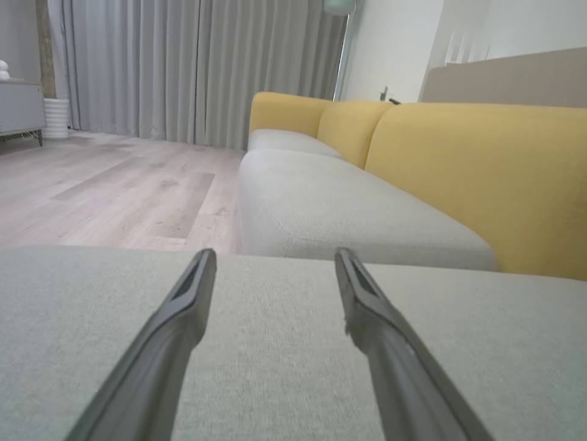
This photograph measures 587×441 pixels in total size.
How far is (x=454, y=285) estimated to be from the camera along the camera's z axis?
41.3cm

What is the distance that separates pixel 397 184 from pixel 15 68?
3.028 metres

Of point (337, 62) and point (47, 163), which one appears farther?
point (337, 62)

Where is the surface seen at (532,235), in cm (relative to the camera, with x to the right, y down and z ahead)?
(54.4, 3.5, 70.3)

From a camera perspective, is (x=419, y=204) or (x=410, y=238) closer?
(x=410, y=238)

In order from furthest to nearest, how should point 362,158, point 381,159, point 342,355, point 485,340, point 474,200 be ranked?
point 362,158
point 381,159
point 474,200
point 485,340
point 342,355

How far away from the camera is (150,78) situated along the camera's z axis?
10.166 feet

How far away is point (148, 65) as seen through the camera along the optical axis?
10.024ft

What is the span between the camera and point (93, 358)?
0.205 m

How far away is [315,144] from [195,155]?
4.276 feet

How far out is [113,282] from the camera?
0.982ft

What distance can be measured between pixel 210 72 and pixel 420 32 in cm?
218.0

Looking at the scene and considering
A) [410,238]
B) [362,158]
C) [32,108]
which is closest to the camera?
[410,238]

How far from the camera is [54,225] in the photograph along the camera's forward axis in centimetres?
111.1

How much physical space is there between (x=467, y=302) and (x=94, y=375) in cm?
38.9

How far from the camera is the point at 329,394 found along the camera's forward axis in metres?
0.210

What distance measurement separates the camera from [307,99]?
8.950ft

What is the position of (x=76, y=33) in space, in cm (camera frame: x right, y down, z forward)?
(-217.0, -187.9, 283.7)

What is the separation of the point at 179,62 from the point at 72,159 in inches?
65.30

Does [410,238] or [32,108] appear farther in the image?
[32,108]

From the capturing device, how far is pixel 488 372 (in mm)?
257

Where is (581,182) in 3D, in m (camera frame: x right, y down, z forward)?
(0.590, -0.078, 0.630)

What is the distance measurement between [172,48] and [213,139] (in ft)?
3.243
